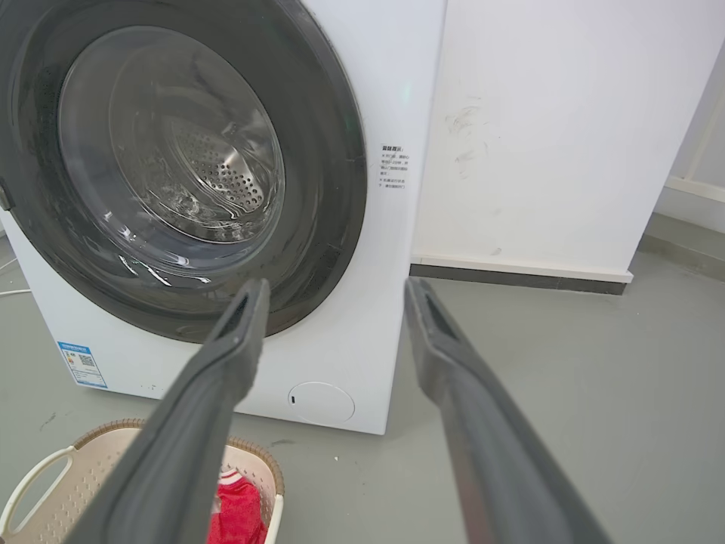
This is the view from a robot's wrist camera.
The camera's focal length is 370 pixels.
> Let me know the depth of the surface at (x=637, y=389). (Unit: cm) Roughly is fine. Number only.
83
> Work out which of the surface at (x=589, y=351) and the surface at (x=557, y=250) is closer to the camera.
surface at (x=589, y=351)
> Taking the surface at (x=26, y=151) as the closer one, how much farther is the surface at (x=540, y=190), in cm? Roughly is fine. Number only.
58
> Does the surface at (x=547, y=228) sit beyond the 60 cm mark from the camera? (Y/N)
Y
> what depth is the surface at (x=640, y=165) at
(Unit: cm) Roughly is fine. Number only.
96
> Estimate the real-world distance between the surface at (x=640, y=165) and the surface at (x=547, y=228). (Unit: cm) Roughly is fine. Number only.
25
